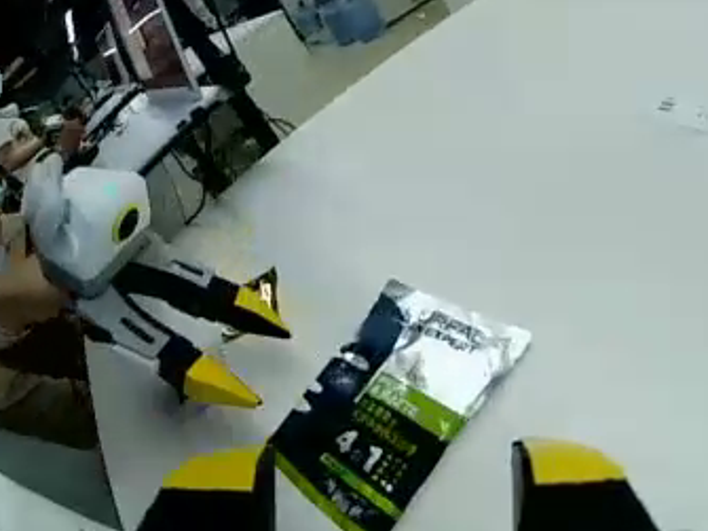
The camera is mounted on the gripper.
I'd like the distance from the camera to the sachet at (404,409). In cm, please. 25.4
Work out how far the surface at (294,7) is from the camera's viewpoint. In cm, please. 377.1
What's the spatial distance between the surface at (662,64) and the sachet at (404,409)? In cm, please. 42.6
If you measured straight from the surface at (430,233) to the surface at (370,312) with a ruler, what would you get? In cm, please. 8.1
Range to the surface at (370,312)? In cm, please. 32.4
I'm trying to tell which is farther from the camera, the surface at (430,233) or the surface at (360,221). surface at (360,221)
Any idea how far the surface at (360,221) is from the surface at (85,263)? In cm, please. 24.4
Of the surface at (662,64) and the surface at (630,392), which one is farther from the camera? surface at (662,64)
